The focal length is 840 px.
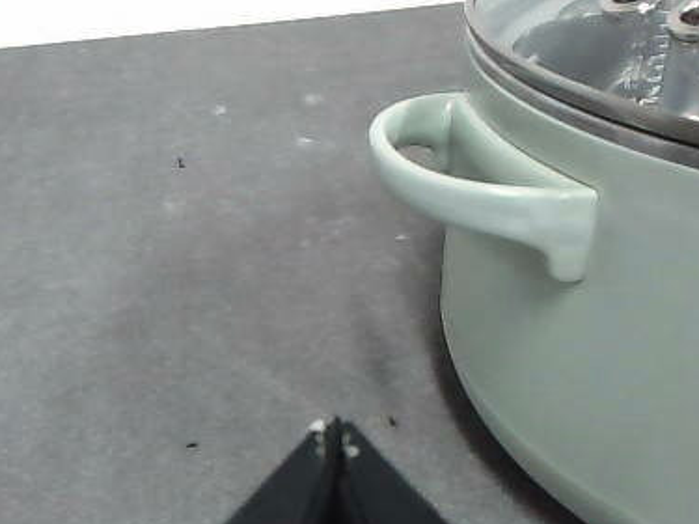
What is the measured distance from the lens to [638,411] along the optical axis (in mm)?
206

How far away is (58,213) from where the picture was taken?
1.477 feet

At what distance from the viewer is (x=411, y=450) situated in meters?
0.292

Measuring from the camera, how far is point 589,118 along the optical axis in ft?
0.635

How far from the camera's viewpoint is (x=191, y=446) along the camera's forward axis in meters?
0.298

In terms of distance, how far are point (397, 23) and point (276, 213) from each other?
0.334m

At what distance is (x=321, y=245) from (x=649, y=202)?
0.788 feet

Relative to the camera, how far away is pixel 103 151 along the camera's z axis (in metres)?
0.516

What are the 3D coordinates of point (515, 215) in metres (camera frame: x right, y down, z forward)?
(0.038, -0.011, 0.193)

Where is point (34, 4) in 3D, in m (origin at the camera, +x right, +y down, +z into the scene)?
(-0.258, -0.211, 0.697)

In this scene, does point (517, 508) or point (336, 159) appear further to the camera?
point (336, 159)

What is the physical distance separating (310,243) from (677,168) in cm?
25.2

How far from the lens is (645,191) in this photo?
7.26 inches

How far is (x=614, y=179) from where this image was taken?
0.622 ft

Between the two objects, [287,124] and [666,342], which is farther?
[287,124]

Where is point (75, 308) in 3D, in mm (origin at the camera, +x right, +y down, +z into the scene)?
(-121, 21, 372)

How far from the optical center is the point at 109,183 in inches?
18.78

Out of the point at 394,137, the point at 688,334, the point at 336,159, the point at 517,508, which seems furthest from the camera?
the point at 336,159

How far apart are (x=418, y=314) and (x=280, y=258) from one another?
79mm

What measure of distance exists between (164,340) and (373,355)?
3.45 inches

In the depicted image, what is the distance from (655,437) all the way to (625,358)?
20 mm

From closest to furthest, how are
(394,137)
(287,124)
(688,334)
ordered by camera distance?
(688,334) < (394,137) < (287,124)
